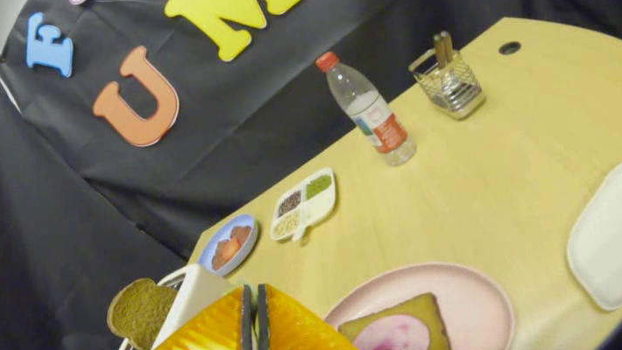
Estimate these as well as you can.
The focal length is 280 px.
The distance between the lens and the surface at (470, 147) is 15 in.
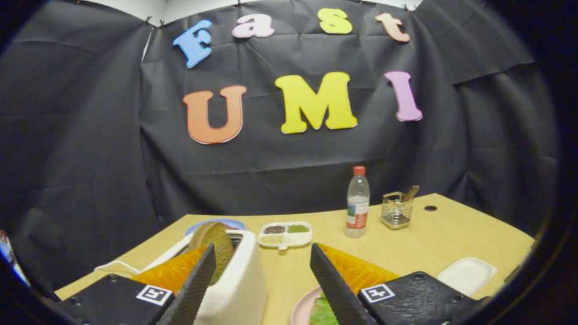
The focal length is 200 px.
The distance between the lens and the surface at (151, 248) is 18 in.
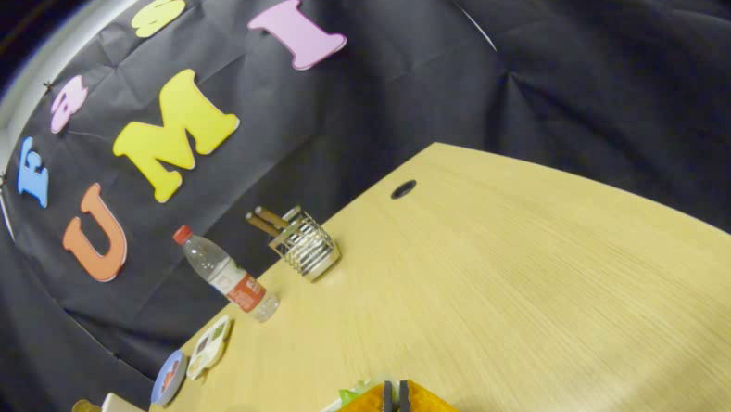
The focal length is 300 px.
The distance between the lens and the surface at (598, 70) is 17 in.
